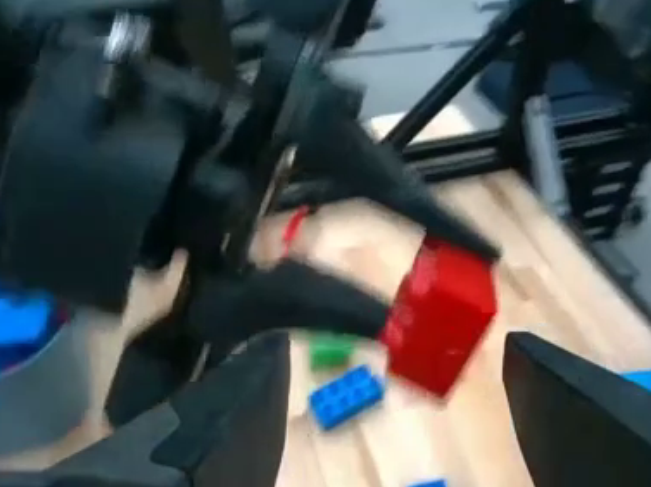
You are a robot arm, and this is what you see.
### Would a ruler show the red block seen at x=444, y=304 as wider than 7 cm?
Nope.

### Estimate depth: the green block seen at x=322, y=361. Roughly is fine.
Looks like 53 cm.

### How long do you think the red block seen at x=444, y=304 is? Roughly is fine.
Maybe 5 cm.

